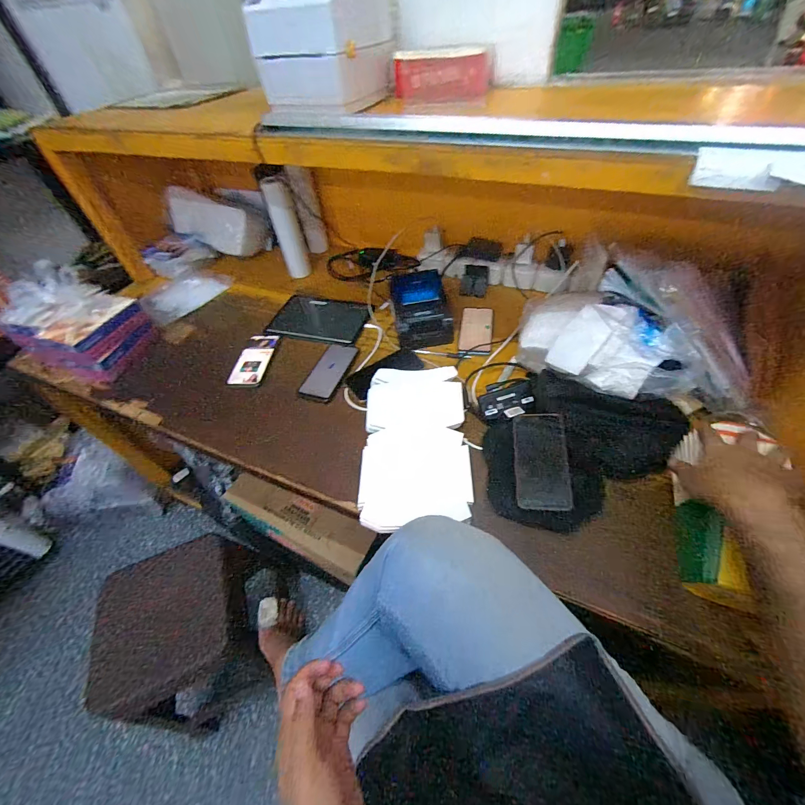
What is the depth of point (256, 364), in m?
0.815
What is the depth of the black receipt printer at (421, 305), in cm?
81.2
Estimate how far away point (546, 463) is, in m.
0.572
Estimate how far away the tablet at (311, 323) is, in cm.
90.4
